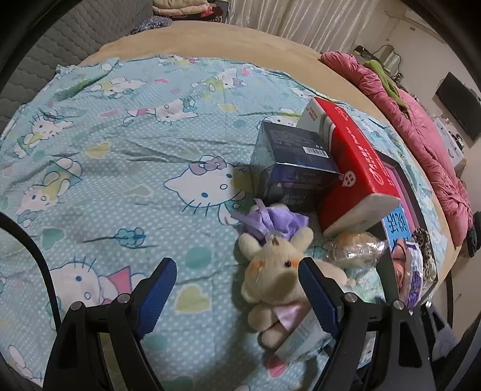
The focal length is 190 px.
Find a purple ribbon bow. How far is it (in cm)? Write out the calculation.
Location: (263, 220)
Opposite edges: (260, 241), (273, 207)
Apparent size = sqrt((273 - 260)**2 + (241 - 207)**2) = 36 px
Real size ~ 3.3 cm
Distance from the camera = focal length * real size / apparent size = 190 * 3.3 / 36 = 17.4 cm
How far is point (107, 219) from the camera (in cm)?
14.0
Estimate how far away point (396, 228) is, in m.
0.242
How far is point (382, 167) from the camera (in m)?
0.161
